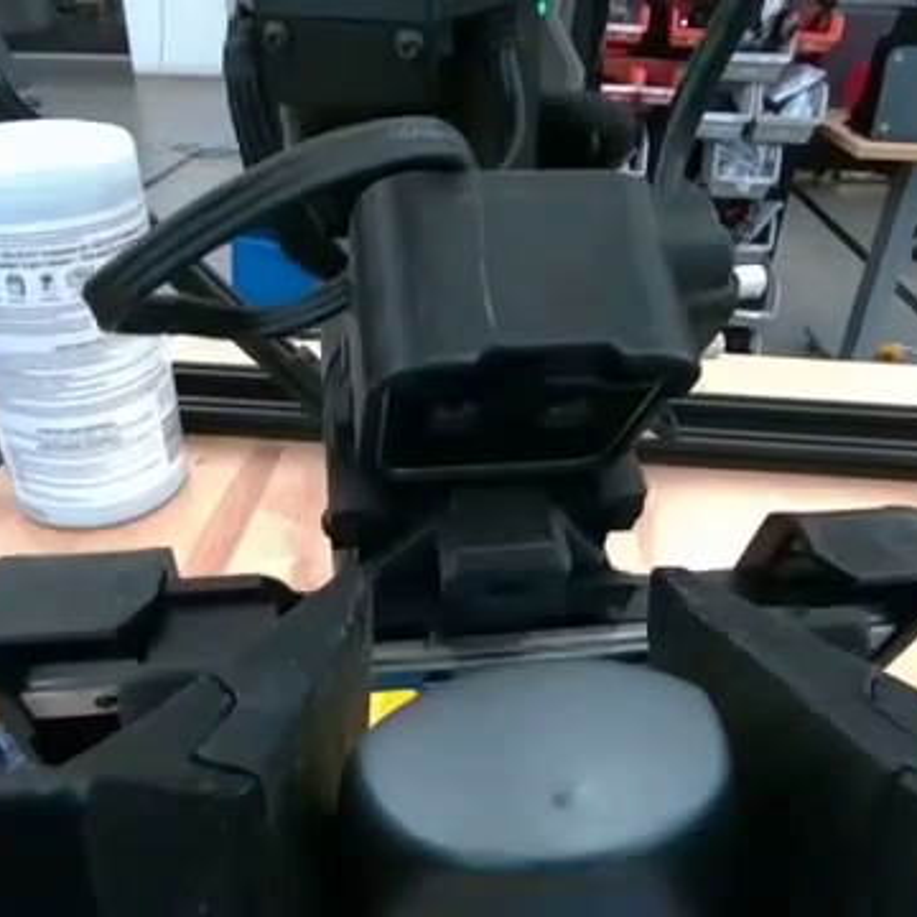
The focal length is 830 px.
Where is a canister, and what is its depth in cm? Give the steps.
Position in the image: (54, 319)
Edges: (17, 122), (98, 527)
Size in the image = √((98 - 17)² + (527 - 122)²) = 413 px
Physical size ≈ 22.6 cm
Distance from the camera = focal length · physical size / size in the image = 830 · 22.6 / 413 = 45.4 cm
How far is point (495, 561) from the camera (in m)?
0.15
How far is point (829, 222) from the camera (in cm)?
334.0
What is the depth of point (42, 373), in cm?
43.5
